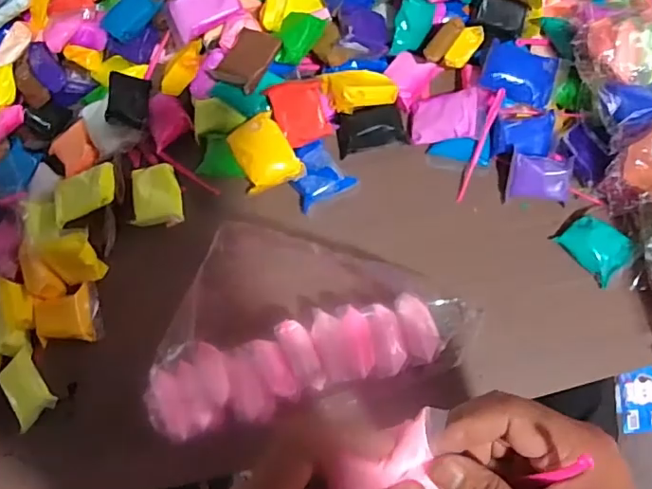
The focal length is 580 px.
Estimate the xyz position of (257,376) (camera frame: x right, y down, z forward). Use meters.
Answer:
(-0.052, 0.094, 0.419)

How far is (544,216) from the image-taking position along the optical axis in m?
0.49

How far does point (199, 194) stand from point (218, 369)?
0.559 ft

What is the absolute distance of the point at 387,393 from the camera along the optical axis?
470 mm

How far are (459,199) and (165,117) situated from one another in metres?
0.28

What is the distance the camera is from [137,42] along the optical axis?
20.92 inches

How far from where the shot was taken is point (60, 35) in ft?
1.69

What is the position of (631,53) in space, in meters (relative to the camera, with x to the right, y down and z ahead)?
(0.232, -0.164, 0.404)

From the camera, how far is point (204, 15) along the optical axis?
510 millimetres

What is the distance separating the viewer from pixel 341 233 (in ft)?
1.65

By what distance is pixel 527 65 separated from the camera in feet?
1.58

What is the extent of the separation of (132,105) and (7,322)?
0.741 ft

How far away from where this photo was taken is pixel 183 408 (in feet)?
1.36

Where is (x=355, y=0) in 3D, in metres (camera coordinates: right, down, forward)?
(0.019, -0.232, 0.518)

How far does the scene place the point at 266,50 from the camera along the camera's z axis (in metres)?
0.50
